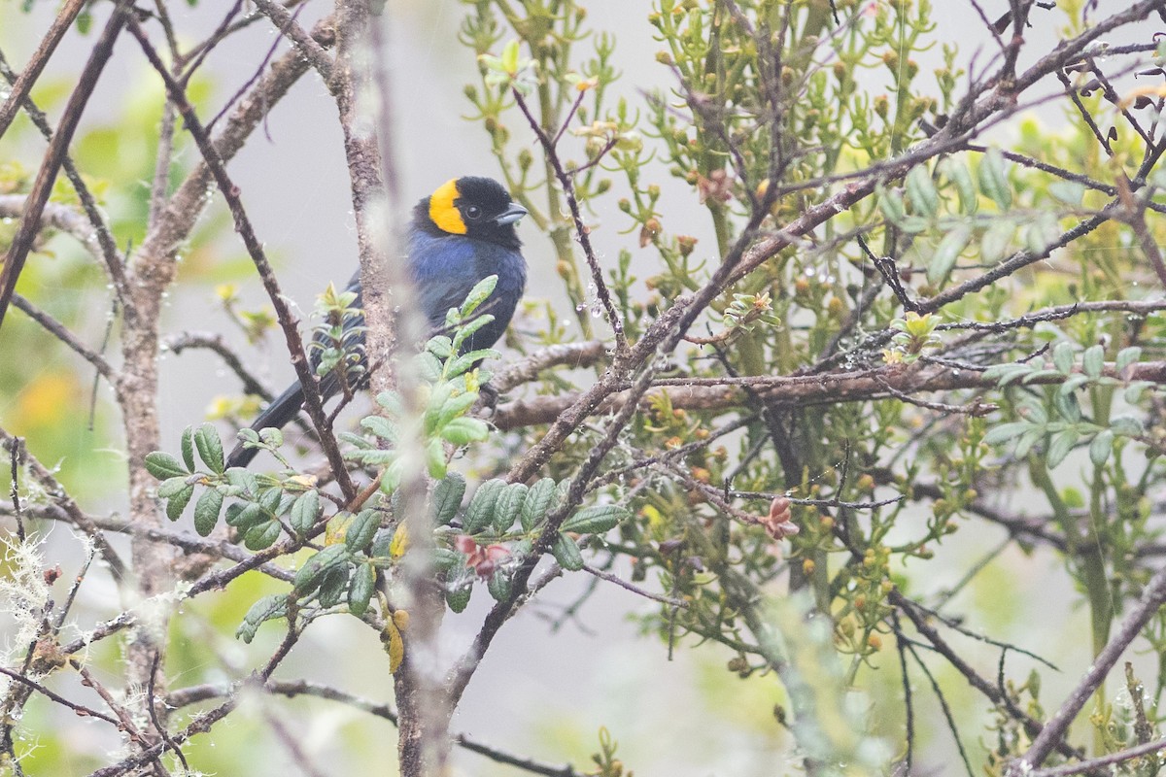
1. Estimate depth: the bird at (438, 276).
Approx. 66.2 cm.
2. Is the surface at (866, 424) farther from the camera than the surface at (457, 137)? (Y/N)
N.
3. From this vantage point, how far off is the surface at (668, 534)?
Approx. 45.6 cm.
